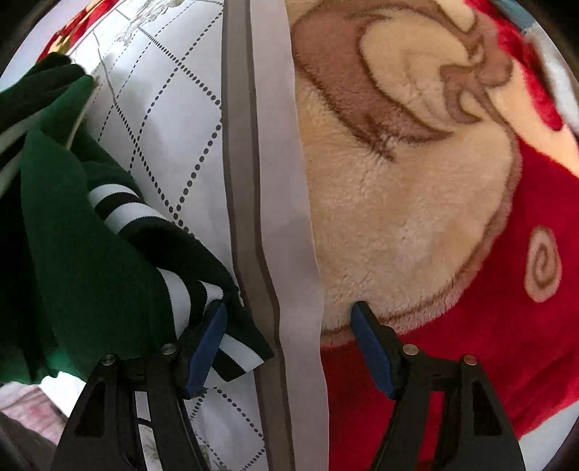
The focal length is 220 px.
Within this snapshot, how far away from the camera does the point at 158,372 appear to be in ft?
0.178

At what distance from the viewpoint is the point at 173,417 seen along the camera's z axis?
0.039 m

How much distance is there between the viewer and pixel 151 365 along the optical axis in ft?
0.187

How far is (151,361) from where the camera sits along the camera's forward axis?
0.192 ft

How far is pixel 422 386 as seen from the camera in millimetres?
49

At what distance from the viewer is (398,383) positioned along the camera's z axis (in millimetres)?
56

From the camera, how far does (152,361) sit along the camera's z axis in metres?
0.059
